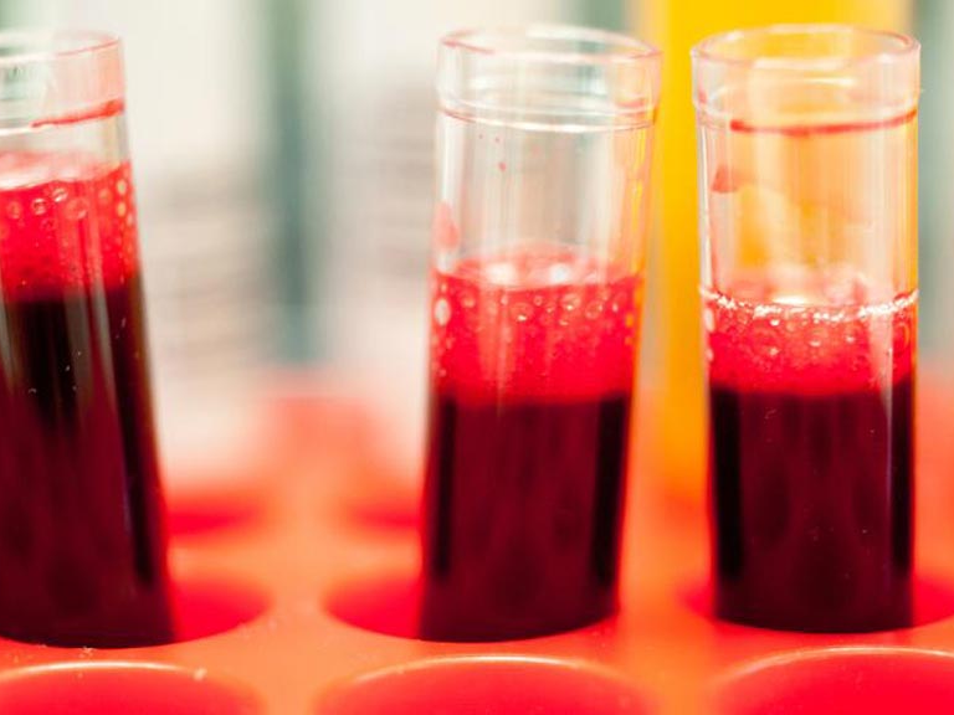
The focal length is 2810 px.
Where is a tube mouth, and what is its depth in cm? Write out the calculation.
Position in the image: (806, 78)
Endpoints: (695, 78), (918, 78)
Span in pixels = 918 - 695 = 223 px
Physical span ≈ 1.3 cm
Depth = focal length · physical span / span in pixels = 2810 · 1.3 / 223 = 16.4 cm
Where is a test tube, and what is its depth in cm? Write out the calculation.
Position in the image: (532, 327)
Endpoints: (511, 637), (552, 27)
Span in pixels = √((552 - 511)² + (637 - 27)²) = 611 px
Physical span ≈ 3.7 cm
Depth = focal length · physical span / span in pixels = 2810 · 3.7 / 611 = 17.0 cm
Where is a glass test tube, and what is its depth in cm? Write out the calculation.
Position in the image: (44, 333)
Endpoints: (8, 37), (78, 643)
Span in pixels = √((78 - 8)² + (643 - 37)²) = 610 px
Physical span ≈ 3.6 cm
Depth = focal length · physical span / span in pixels = 2810 · 3.6 / 610 = 16.6 cm
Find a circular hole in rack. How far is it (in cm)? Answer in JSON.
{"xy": [92, 692], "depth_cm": 16.4}
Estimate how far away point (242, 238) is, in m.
0.248
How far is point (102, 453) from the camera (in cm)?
16.7
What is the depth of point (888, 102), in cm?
16.2
